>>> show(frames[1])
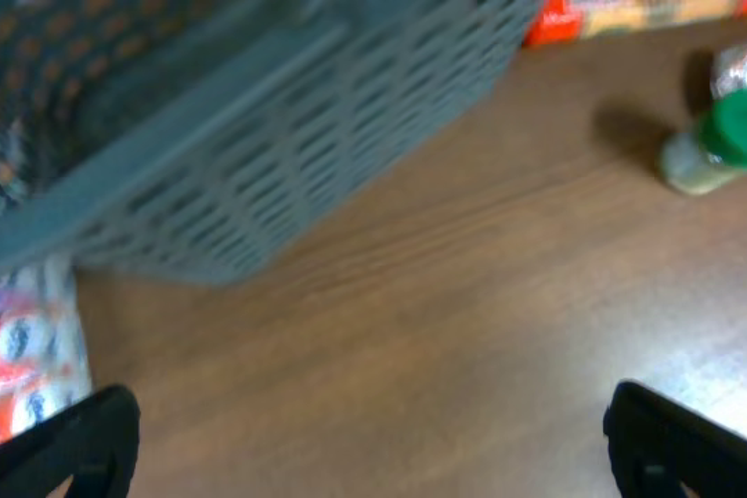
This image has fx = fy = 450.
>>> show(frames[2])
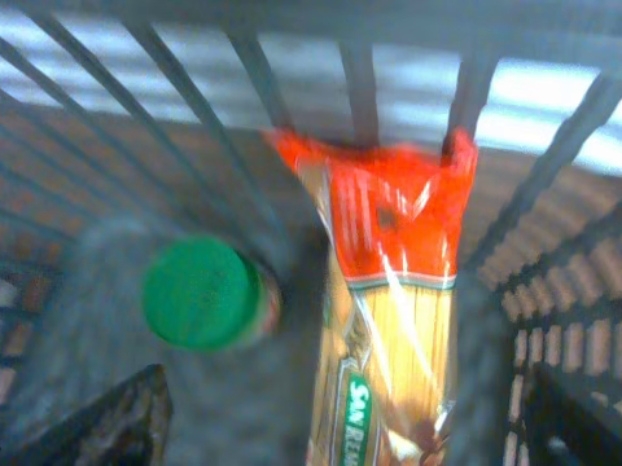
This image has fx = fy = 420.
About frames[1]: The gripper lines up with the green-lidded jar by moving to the right.
